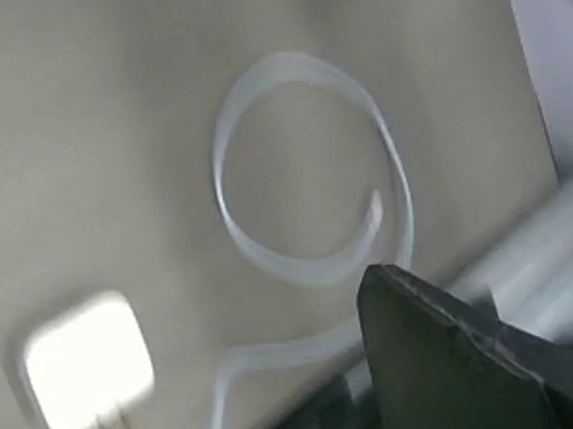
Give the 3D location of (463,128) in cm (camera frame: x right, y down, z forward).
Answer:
(13.2, -6.7, 60.9)

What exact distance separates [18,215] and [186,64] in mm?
136

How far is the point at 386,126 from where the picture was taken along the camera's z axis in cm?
55.1

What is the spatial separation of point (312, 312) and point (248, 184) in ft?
0.319

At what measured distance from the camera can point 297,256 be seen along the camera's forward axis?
1.628 ft

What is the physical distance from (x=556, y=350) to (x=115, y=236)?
0.329 meters

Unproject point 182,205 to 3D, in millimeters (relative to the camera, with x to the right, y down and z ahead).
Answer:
(-60, -5, 437)

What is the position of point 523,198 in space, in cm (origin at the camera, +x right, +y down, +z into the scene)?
(19.0, -1.4, 66.0)

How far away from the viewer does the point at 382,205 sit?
54.8 cm

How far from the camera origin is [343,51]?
1.717 feet

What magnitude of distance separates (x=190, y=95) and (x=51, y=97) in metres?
0.089

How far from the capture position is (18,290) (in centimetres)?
37.1

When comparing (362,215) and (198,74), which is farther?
(362,215)

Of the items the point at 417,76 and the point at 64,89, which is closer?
the point at 64,89

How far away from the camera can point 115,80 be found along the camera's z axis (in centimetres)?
40.7

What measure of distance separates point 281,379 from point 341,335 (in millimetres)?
57

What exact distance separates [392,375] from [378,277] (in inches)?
0.71

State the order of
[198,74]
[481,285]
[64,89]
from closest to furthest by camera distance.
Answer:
[64,89] → [198,74] → [481,285]

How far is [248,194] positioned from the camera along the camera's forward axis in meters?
0.469

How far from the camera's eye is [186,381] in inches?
17.35

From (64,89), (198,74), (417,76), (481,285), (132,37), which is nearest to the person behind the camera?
(64,89)

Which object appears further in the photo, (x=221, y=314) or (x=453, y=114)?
(x=453, y=114)

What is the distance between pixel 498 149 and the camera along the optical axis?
2.094 feet
